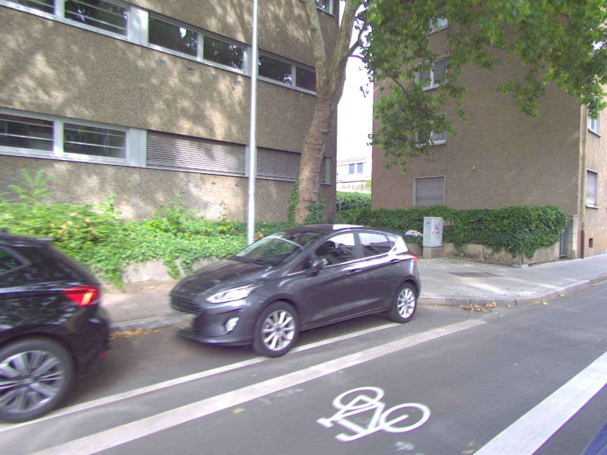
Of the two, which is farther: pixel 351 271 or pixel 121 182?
pixel 121 182

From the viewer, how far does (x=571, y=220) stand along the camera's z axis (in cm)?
1496

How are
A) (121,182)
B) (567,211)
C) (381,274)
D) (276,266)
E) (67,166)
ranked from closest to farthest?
1. (276,266)
2. (381,274)
3. (67,166)
4. (121,182)
5. (567,211)

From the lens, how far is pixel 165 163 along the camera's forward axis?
44.2ft

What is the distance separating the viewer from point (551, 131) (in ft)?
52.2

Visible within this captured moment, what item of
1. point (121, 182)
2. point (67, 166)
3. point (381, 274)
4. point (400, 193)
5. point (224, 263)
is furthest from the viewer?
point (400, 193)

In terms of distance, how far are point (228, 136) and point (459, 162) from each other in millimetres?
11027

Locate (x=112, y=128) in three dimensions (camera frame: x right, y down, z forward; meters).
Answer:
(-5.96, -3.00, 12.40)

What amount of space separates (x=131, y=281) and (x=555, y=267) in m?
11.5

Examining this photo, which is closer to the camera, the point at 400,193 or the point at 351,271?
the point at 351,271

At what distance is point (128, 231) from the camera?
883 cm

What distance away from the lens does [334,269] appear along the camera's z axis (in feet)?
16.8

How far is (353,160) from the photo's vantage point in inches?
2946

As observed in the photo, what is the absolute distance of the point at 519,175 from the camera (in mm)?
16874

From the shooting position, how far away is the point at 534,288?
870cm

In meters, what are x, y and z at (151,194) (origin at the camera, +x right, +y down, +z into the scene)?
(-4.97, -1.03, 13.02)

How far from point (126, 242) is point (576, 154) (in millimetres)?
16105

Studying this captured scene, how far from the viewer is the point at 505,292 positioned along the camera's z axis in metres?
8.17

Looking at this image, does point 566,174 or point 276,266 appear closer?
point 276,266

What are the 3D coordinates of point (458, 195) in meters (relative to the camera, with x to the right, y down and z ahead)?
(7.40, -1.47, 18.97)

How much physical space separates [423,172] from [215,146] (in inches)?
436

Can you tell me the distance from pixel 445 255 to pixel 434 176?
756 cm

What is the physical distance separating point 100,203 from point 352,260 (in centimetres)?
743
